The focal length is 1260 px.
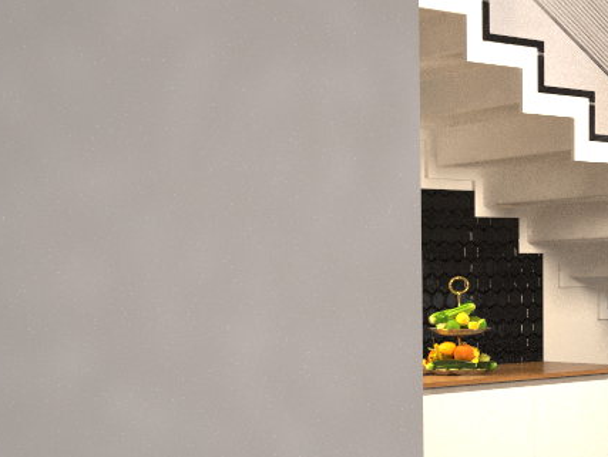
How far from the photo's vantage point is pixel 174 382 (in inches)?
13.6

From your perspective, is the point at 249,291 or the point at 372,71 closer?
the point at 249,291

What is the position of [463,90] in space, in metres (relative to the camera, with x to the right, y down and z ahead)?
(0.65, -0.56, 5.29)

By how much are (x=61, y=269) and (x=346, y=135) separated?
0.10m

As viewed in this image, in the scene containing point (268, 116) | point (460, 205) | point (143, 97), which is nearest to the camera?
point (143, 97)

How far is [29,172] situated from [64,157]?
0.01m

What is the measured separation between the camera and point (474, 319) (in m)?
5.47

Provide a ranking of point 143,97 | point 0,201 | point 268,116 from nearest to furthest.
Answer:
point 0,201 < point 143,97 < point 268,116

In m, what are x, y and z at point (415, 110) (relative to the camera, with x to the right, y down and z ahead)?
(0.03, -0.04, 0.40)

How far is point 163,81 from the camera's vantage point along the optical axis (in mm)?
350

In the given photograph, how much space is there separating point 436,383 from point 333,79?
470cm

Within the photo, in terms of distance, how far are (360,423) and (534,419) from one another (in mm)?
5099

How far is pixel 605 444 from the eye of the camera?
18.4 ft

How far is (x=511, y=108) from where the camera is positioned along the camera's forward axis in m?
5.22

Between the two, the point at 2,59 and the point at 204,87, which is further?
the point at 204,87

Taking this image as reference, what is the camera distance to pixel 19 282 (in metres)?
0.32

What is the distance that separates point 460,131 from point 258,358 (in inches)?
214

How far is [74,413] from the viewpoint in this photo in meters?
0.33

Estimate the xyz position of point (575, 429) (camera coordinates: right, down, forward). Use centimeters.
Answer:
(120, 88, 548)

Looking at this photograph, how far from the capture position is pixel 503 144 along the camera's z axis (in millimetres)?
5513

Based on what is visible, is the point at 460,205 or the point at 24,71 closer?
the point at 24,71

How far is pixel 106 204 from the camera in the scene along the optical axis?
0.34m

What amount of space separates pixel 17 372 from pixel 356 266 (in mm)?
114
